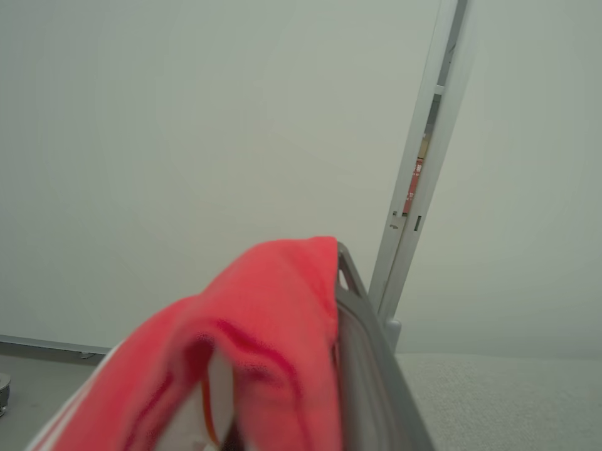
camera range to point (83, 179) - 553 mm
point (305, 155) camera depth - 558 mm
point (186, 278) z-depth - 625 mm
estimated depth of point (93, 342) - 665 mm
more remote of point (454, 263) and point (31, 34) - point (454, 263)
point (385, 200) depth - 595 mm
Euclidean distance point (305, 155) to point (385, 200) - 180 mm
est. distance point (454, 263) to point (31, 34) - 849 mm
